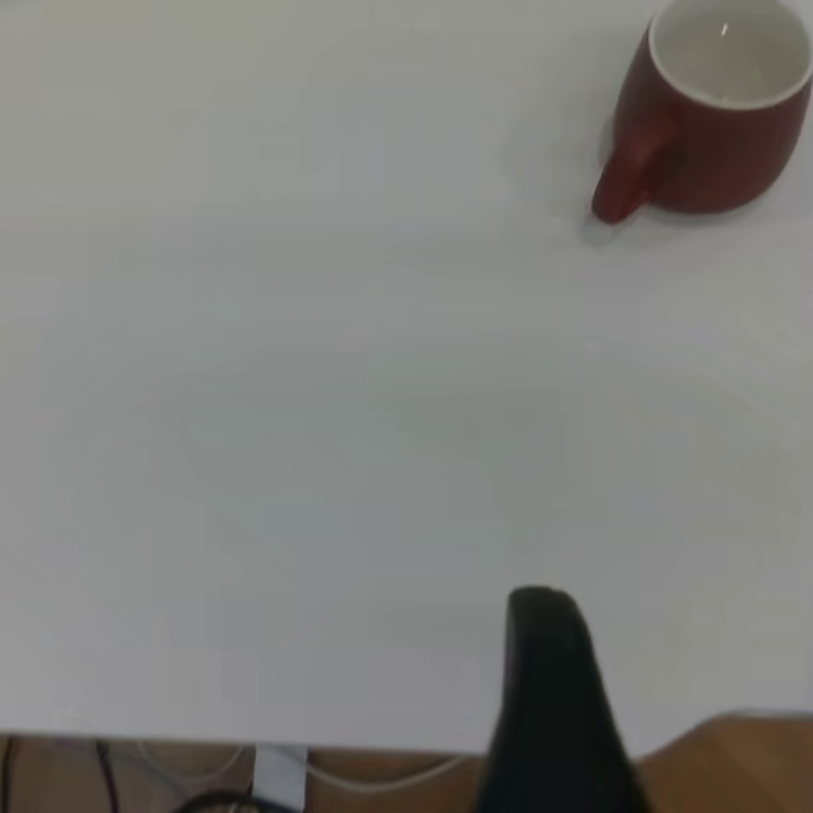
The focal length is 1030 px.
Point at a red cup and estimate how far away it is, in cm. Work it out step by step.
Location: (712, 105)
Edge pixels: (620, 93), (797, 139)
Apparent size = sqrt((797 - 620)^2 + (139 - 93)^2) = 183 px
True size: about 8.9 cm
Distance from the camera = focal length * true size / apparent size = 1030 * 8.9 / 183 = 50.1 cm
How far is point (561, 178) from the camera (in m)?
0.57
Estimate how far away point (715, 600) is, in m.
0.48
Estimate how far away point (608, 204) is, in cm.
53.2
